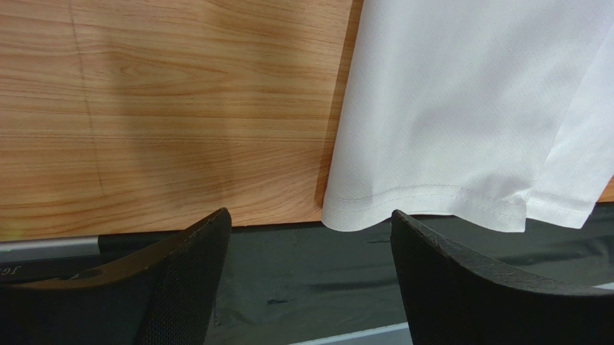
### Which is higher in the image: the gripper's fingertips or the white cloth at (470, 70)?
the white cloth at (470, 70)

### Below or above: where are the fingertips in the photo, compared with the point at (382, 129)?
below

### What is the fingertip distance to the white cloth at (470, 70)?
10.8 cm

